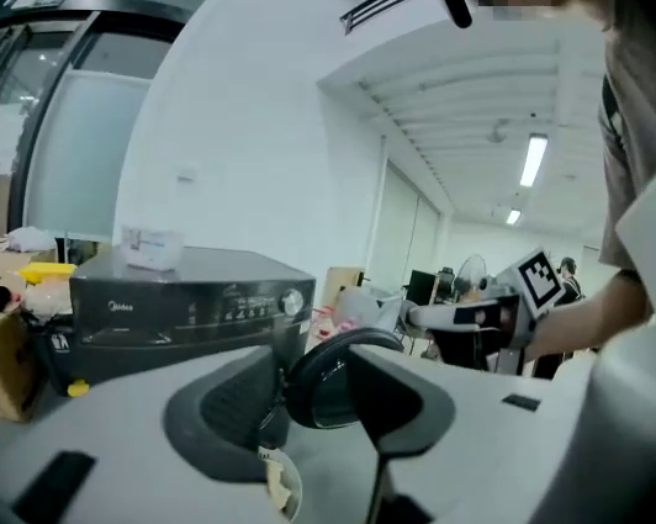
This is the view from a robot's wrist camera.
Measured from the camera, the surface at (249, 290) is 1.3 ft away.
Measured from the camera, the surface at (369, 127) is 6.2 ft away.
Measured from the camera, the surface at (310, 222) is 5.1 ft away.
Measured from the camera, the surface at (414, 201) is 11.3 ft away.
